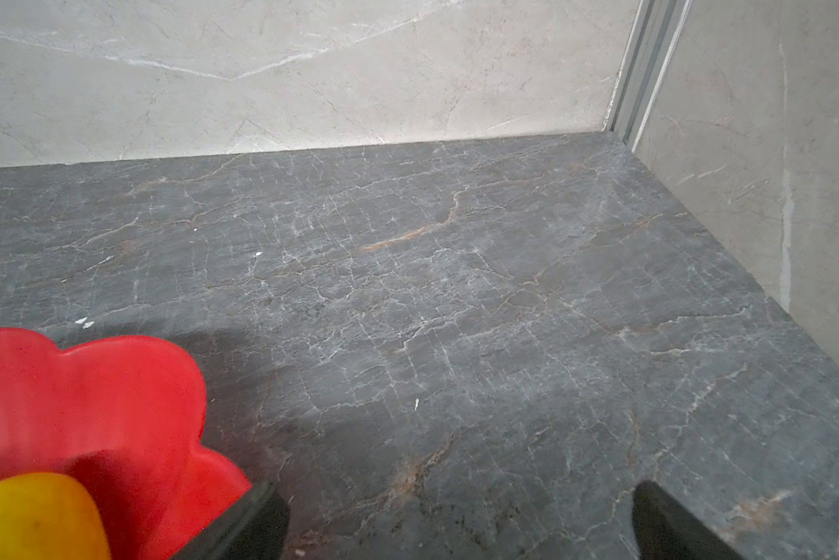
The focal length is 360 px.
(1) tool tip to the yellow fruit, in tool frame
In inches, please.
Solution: left: 5.8 inches, down: 1.8 inches and forward: 0.5 inches
